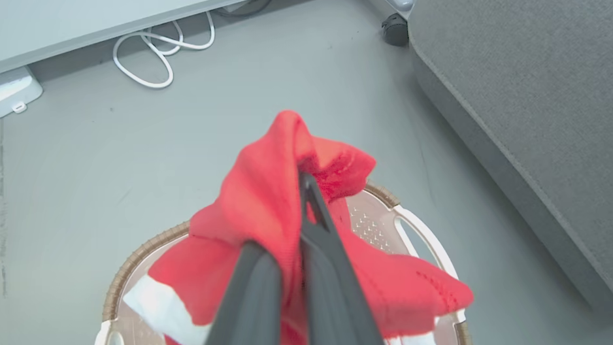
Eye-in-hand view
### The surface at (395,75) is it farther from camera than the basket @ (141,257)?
Yes.

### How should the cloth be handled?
Grip a bunched fold firmly and lift it slowly so it doesn't snag on the rim.

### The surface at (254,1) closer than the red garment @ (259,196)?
No.

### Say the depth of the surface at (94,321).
Roughly 399 millimetres.

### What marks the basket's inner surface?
It has a pattern of small dots.

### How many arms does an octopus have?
Eight arms

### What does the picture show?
A gripper holds a crumpled red and white cloth over a basket on a gray floor, with a white cable and a gray upholstered piece of furniture nearby.

